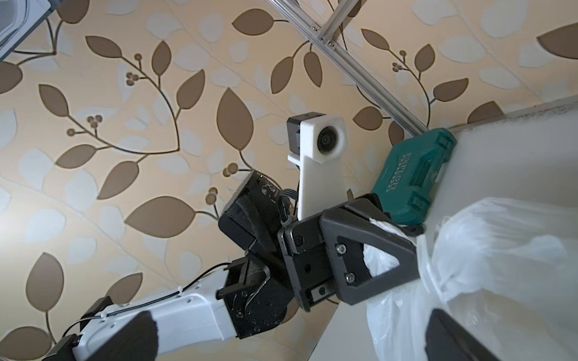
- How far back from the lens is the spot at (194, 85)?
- approx. 71.3 cm
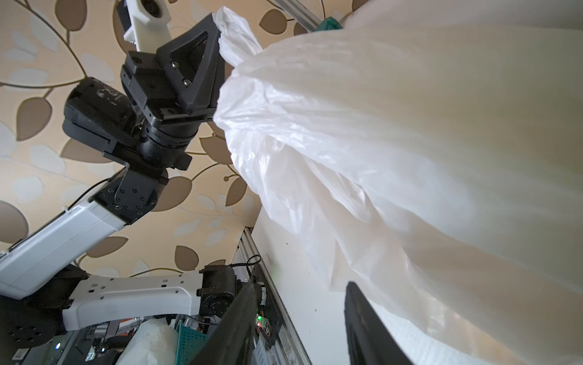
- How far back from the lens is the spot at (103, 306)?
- approx. 34.0 cm
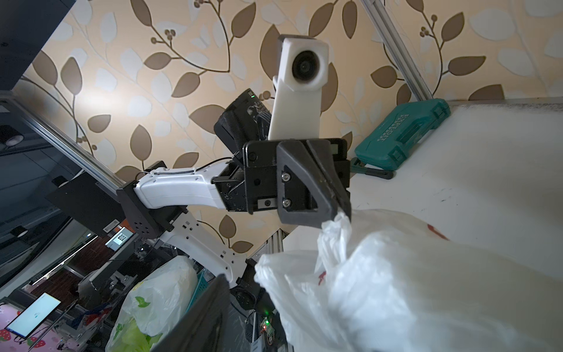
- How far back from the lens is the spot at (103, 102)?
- approx. 65.0 cm
